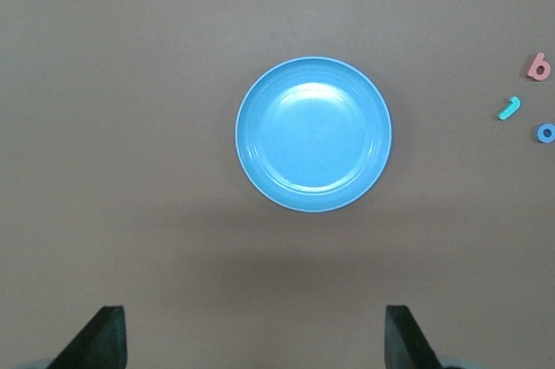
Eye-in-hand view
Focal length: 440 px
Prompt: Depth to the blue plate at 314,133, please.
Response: 57.3 cm.

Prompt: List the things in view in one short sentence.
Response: A round plate and three small colourful number- or letter-shaped pieces lie on a plain surface, with two dark gripper fingers at the bottom edge.

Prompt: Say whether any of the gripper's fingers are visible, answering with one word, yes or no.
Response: Yes

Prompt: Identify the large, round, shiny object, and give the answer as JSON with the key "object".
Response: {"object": "plate"}

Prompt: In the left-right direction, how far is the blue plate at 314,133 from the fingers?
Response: 4.8 cm right.

